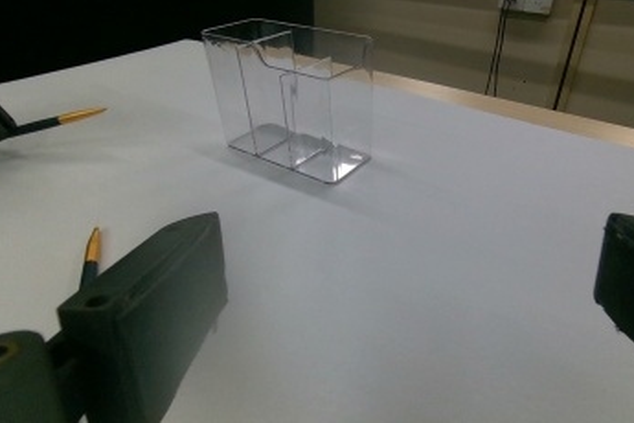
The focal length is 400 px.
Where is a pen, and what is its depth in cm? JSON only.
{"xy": [92, 245], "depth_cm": 24.6}
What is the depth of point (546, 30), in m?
1.33
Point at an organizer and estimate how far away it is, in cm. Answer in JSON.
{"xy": [304, 133], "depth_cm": 29.9}
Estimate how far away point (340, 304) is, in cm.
21.8
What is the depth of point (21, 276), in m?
0.23
